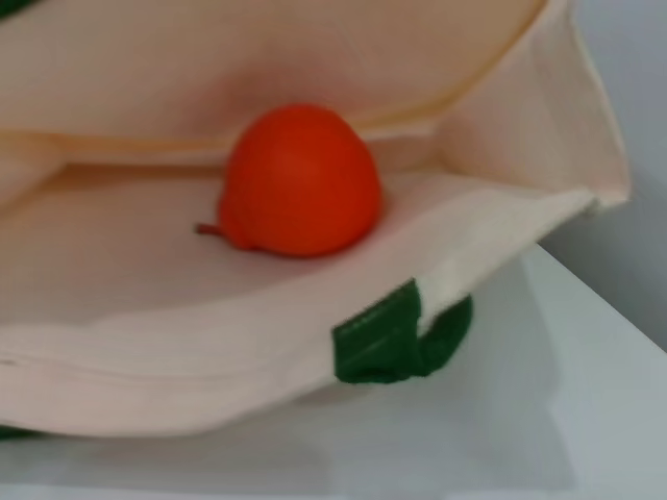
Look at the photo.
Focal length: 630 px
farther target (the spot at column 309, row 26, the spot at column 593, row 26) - The spot at column 593, row 26.
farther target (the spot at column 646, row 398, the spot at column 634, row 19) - The spot at column 634, row 19.
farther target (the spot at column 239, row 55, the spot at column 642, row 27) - The spot at column 642, row 27.
